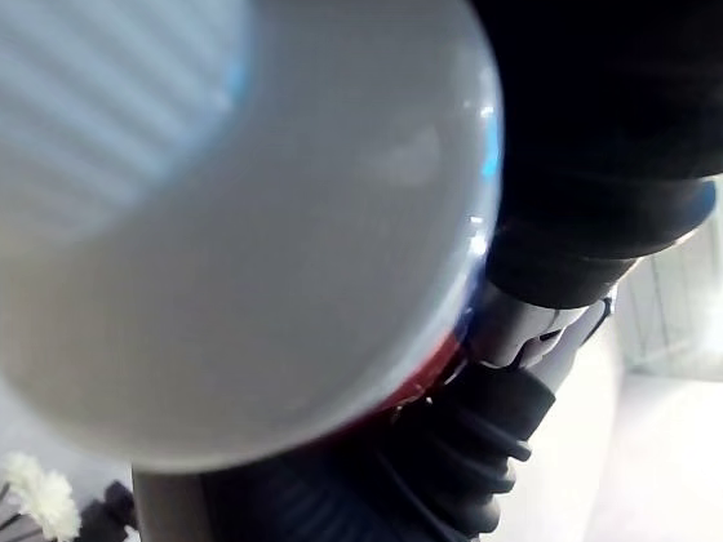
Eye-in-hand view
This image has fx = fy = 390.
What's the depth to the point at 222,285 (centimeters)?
roughly 5.4 cm
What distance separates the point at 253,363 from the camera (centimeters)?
roughly 5.6 cm
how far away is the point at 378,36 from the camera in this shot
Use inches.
roughly 1.7 in
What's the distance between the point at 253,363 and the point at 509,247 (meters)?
roughly 0.068 m
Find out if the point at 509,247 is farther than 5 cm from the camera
yes
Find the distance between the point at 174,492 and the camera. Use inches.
roughly 4.4 in
